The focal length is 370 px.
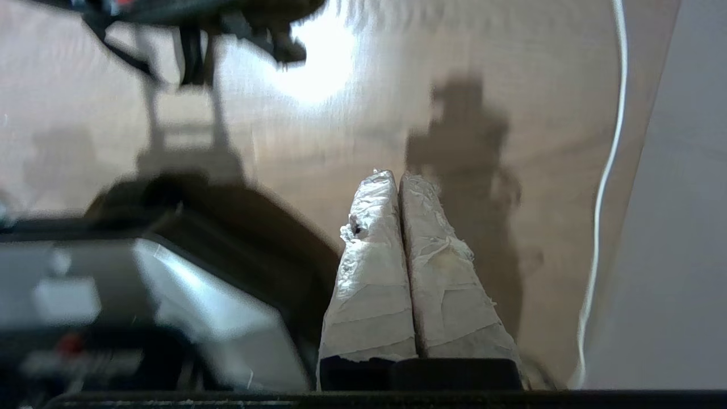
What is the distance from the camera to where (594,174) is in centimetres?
59.6

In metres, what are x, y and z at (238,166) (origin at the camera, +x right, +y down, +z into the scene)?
(-0.201, -0.064, 0.583)

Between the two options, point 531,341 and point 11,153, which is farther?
point 531,341

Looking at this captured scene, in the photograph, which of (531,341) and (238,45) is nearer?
(238,45)

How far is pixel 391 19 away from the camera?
0.501m

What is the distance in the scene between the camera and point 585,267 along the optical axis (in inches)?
26.79

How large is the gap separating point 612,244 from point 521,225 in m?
0.176

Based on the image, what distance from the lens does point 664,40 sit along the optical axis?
1.639 feet

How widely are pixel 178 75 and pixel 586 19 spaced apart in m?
0.579

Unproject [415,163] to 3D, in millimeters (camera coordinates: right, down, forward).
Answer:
(81, -69, 590)

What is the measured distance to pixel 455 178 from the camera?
603 millimetres

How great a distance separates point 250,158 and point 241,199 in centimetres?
7.4

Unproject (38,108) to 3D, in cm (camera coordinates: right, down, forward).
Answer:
(-49.5, -14.9, 54.9)

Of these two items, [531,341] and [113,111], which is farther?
[531,341]

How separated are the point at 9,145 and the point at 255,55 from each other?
43.1cm

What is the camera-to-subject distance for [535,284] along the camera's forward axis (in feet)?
2.304

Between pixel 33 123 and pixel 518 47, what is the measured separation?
738 millimetres

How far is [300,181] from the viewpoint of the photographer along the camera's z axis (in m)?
0.598

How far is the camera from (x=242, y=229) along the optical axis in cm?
62.3

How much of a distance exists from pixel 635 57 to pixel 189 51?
0.622 meters

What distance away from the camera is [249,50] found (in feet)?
1.678
